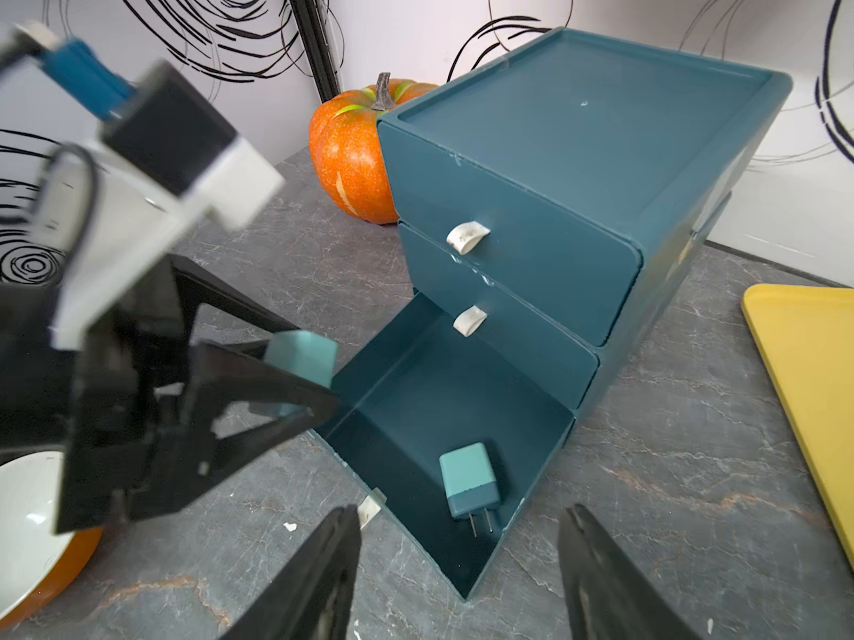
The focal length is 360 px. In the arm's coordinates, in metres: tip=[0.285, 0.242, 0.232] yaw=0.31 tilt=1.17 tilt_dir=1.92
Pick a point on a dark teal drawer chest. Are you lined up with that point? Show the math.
Dark teal drawer chest: pixel (566, 165)
Going straight down, the gripper lands at: (483, 603)
Error right in the picture ≈ 0.055 m
Error up in the picture ≈ 0.156 m
Picture right, in the arm's axes = (cos(yaw), sin(yaw)) = (cos(0.31), sin(0.31)) = (0.952, 0.305)
Picture up, in the arm's axes = (-sin(yaw), cos(yaw)) = (-0.305, 0.952)
Move = error right × picture right + error up × picture up = 0.055 × (0.952, 0.305) + 0.156 × (-0.305, 0.952) = (0.005, 0.165) m
Target = tip + move = (0.285, 0.242) + (0.005, 0.165) = (0.290, 0.407) m
Length of the move = √(0.005² + 0.165²) = 0.165 m
Lined up (within 0.02 m)? 0.165 ≥ 0.02, so no
